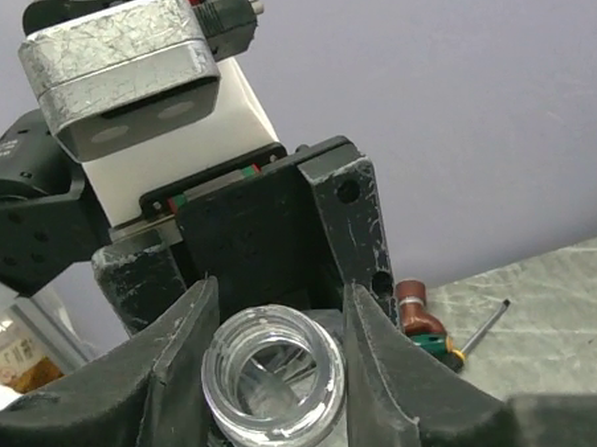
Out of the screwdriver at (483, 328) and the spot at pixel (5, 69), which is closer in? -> the spot at pixel (5, 69)
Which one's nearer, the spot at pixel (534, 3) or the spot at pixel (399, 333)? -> the spot at pixel (399, 333)
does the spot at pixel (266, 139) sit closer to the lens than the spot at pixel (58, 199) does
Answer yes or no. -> yes
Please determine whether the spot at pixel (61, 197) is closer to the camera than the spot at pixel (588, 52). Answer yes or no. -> yes
